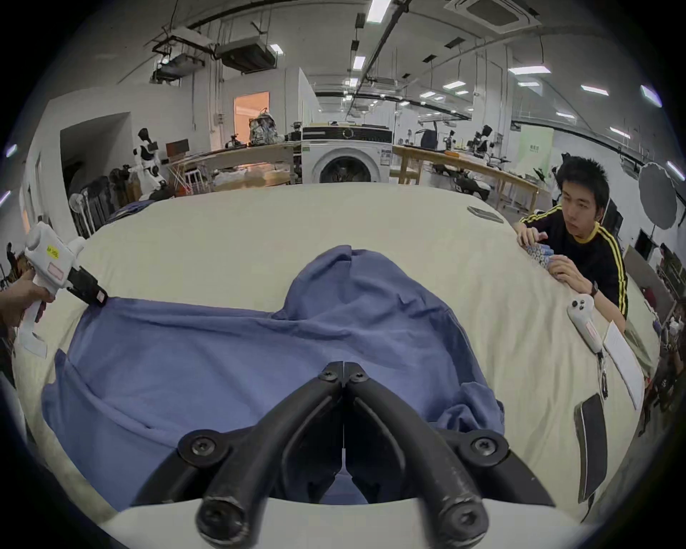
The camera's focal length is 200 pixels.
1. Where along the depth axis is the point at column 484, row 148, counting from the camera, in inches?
That's 108.3 inches.
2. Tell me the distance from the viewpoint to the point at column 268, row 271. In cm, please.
Somewhere near 31.3 centimetres.
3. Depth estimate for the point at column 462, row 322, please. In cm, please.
It's about 23.8 centimetres away.
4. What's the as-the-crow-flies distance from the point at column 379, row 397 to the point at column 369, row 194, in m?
Somewhere around 0.696 metres.
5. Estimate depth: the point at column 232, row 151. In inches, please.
Close to 44.7 inches.
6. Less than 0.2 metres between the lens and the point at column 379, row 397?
Yes
